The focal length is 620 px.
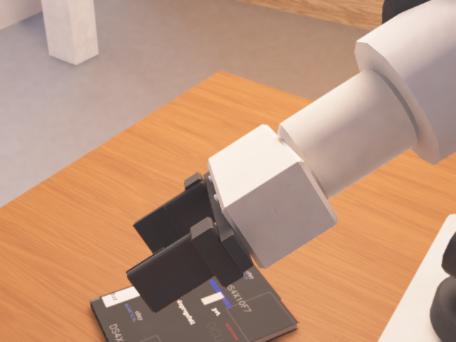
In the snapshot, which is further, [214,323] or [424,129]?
[214,323]

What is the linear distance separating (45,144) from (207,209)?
207.2 centimetres

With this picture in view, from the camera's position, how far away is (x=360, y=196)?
0.899 meters

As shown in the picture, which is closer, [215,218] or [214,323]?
[215,218]

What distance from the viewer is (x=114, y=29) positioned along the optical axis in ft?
10.419

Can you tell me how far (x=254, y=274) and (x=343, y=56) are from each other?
240.6 centimetres

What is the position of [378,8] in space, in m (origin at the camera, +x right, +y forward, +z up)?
(0.781, 3.189, 0.843)

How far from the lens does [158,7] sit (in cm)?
344.8

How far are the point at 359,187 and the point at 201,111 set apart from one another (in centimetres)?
32.3

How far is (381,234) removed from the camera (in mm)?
831

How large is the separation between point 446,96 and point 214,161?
0.388 feet

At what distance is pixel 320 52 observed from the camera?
3.024 metres

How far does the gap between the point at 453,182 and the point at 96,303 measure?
1.843ft

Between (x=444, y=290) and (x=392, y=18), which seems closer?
(x=392, y=18)

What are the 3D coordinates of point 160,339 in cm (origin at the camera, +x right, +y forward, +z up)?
(-7.2, 66.1, -18.1)

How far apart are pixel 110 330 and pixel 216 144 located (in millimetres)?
409

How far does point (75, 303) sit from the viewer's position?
715mm

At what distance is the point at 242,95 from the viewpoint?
1.140m

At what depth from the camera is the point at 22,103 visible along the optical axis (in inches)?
99.36

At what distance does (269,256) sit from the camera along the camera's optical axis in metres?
0.248

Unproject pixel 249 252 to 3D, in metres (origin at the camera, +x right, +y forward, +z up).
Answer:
(0.009, 0.249, -0.033)
